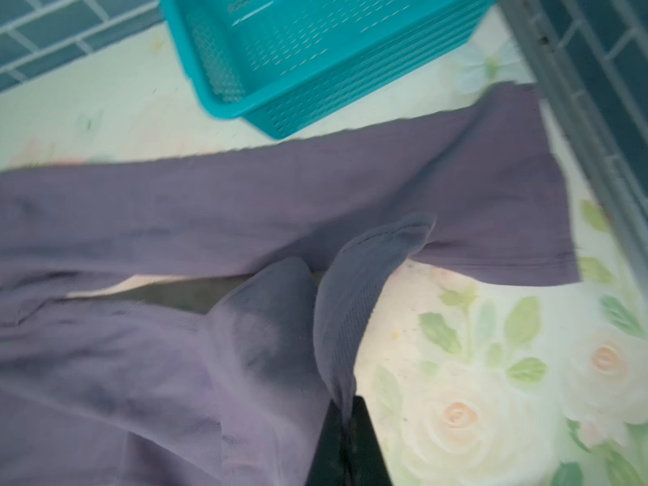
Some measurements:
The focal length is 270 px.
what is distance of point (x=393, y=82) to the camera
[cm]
Somewhere near 35.1 cm.
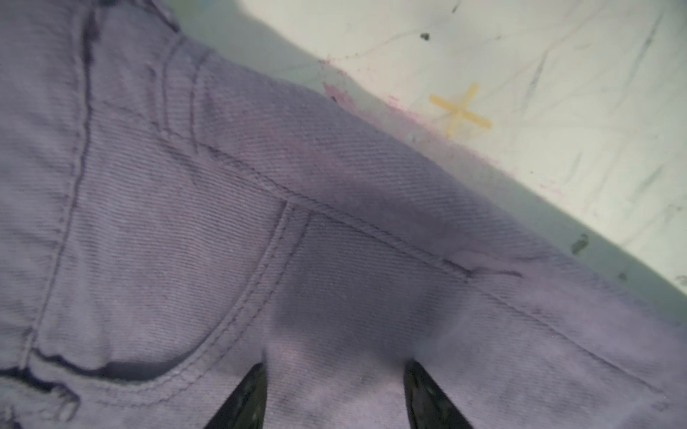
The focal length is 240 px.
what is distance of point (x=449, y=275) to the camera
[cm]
Somewhere near 9.7 cm.
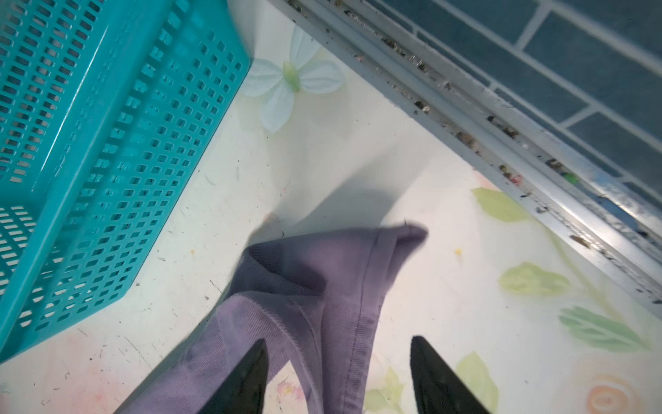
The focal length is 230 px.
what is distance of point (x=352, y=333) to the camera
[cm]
Somewhere near 18.9 cm.
